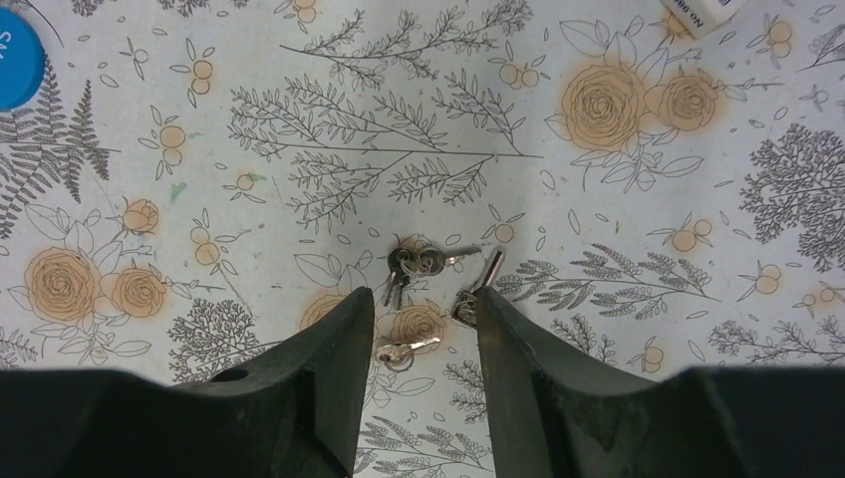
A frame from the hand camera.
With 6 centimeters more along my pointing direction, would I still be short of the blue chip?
yes
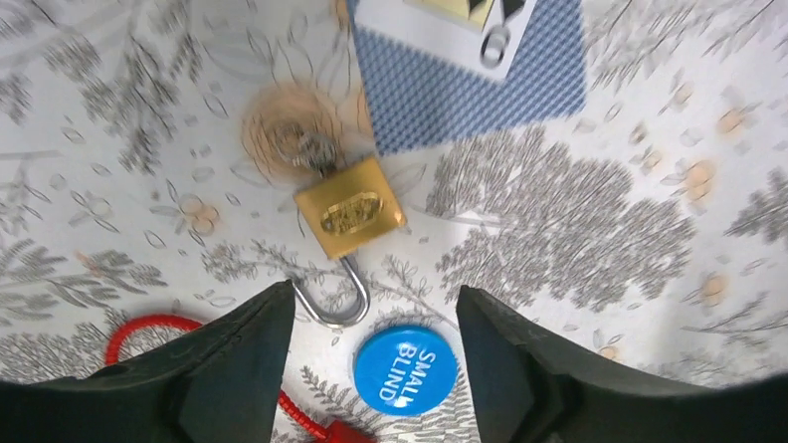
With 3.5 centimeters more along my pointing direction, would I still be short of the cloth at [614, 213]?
yes
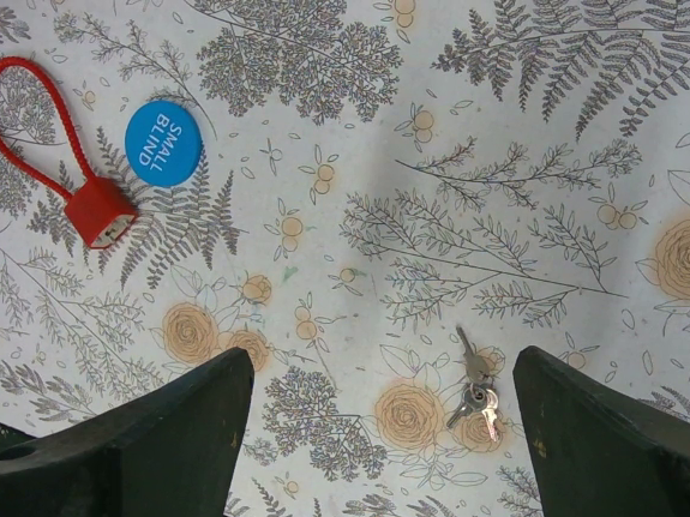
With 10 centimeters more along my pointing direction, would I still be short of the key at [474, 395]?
no
